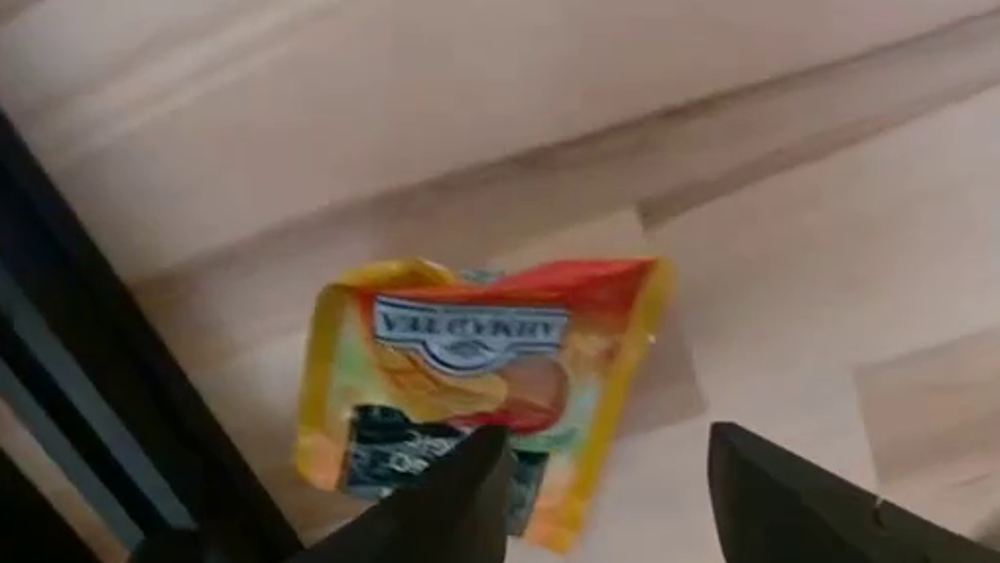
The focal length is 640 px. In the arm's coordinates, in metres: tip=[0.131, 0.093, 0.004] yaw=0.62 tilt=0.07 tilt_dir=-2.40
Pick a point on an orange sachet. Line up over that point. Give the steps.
Orange sachet: pixel (477, 386)
Spot straight below the gripper: (611, 409)
Offset right in the image ≈ -0.026 m
Offset up in the image ≈ 0.005 m
Image right, in the arm's axes = (cos(yaw), sin(yaw)) = (cos(0.62), sin(0.62)) = (0.814, 0.581)
Image up, in the arm's axes = (-sin(yaw), cos(yaw)) = (-0.581, 0.814)
Move = offset right × image right + offset up × image up = -0.026 × (0.814, 0.581) + 0.005 × (-0.581, 0.814) = (-0.024, -0.011) m
Goal = tip + move = (0.131, 0.093) + (-0.024, -0.011) = (0.107, 0.082) m
Distance to move = √((-0.024)² + (-0.011)²) = 0.026 m
Lined up already (within 0.02 m)? 0.026 ≥ 0.02, so no
